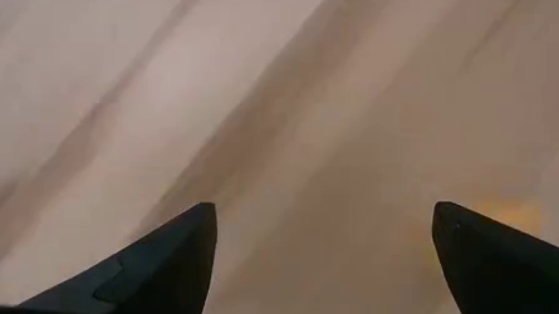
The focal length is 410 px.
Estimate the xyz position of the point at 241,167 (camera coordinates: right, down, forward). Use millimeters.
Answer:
(-17, 5, 187)

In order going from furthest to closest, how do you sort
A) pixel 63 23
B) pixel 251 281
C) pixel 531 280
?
pixel 251 281 > pixel 63 23 > pixel 531 280

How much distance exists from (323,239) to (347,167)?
3.6 centimetres

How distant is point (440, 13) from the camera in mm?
194

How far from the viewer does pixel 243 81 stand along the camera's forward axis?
18.3 cm

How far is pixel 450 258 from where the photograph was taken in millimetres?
94

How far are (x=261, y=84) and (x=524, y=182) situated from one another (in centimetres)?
14.5

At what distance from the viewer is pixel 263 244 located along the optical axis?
0.628 feet

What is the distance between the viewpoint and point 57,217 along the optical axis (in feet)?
0.58

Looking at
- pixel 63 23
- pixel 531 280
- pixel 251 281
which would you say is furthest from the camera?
pixel 251 281

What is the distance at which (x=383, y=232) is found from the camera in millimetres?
200

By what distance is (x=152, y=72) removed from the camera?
0.18 meters

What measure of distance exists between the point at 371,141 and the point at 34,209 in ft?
0.50

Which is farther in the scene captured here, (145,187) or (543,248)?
(145,187)

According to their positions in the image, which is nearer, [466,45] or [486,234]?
[486,234]

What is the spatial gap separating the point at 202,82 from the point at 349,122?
0.231ft

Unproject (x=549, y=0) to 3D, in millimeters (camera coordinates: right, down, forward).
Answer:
(137, -79, 201)

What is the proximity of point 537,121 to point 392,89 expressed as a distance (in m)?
0.08

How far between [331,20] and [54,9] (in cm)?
11.9

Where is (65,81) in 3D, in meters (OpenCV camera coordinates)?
(-0.091, -0.032, 0.173)

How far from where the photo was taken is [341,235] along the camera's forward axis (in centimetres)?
19.7

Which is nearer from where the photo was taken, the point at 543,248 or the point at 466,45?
the point at 543,248

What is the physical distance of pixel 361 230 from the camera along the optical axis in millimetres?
198
